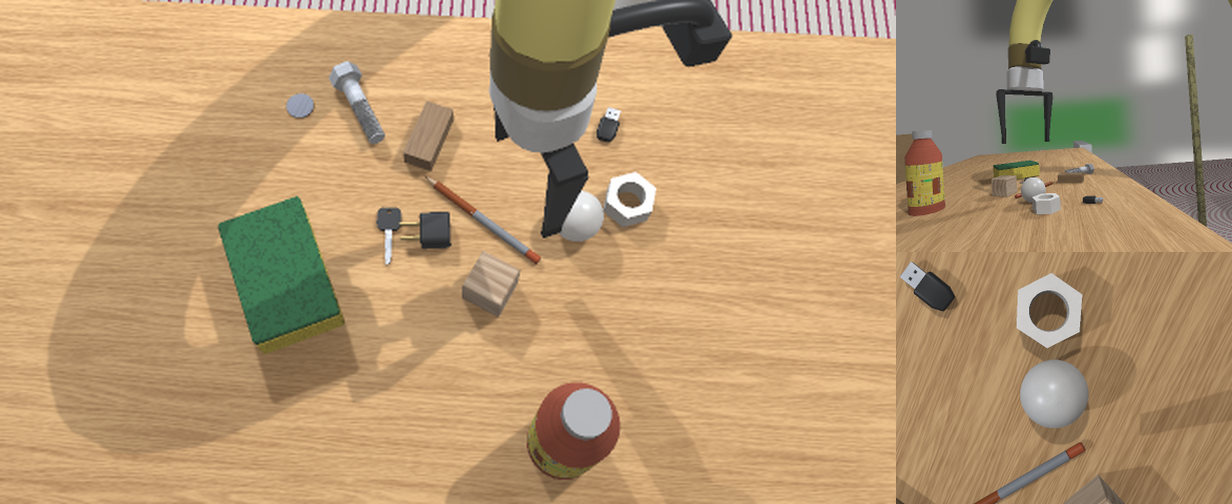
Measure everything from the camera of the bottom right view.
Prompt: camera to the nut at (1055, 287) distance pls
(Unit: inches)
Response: 7.9

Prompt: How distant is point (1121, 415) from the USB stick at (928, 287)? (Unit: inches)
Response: 6.0

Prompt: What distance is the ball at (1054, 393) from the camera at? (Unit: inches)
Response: 7.5

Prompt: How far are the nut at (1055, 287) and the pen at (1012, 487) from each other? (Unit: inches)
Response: 5.5

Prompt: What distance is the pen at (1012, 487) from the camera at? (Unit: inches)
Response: 9.3

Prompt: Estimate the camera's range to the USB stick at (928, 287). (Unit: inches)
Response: 8.2

